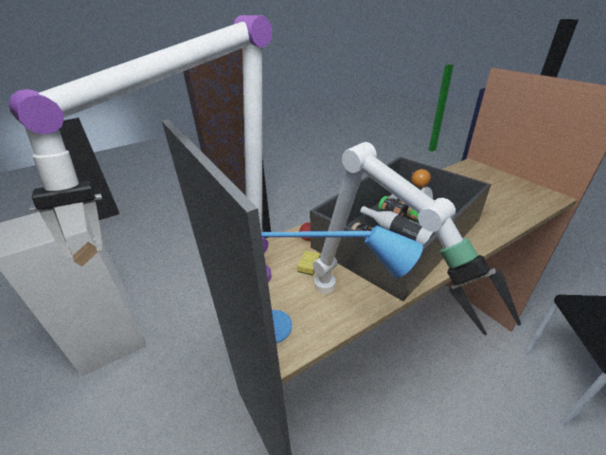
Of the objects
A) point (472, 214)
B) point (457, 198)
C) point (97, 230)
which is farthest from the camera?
point (457, 198)

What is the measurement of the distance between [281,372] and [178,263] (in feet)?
6.609

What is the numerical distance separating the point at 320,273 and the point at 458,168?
1165 millimetres

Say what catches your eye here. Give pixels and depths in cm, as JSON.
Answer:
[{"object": "jar", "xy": [393, 206], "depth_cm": 137.2}, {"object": "sponge", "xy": [307, 263], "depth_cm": 116.5}, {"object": "bottle", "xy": [400, 225], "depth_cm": 122.6}, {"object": "block", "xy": [84, 254], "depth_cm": 67.9}]

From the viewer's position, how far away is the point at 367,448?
60.76 inches

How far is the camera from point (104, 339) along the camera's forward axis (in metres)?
1.850

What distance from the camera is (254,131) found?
2.841 feet

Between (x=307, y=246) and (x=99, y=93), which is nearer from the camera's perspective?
(x=99, y=93)

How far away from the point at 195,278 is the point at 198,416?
1.038 metres

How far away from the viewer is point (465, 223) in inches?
48.49

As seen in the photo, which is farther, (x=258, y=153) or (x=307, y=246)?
(x=307, y=246)

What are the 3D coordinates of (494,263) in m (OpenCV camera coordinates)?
(1.129, 0.215, 1.960)

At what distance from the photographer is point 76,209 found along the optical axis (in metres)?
1.674

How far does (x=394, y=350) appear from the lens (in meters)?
1.953

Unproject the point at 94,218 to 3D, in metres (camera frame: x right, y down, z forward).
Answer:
(-0.418, -0.018, 0.667)

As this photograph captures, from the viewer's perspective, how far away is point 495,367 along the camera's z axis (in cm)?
184.4

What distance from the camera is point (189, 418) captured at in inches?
66.22

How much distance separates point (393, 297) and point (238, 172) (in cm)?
213.2
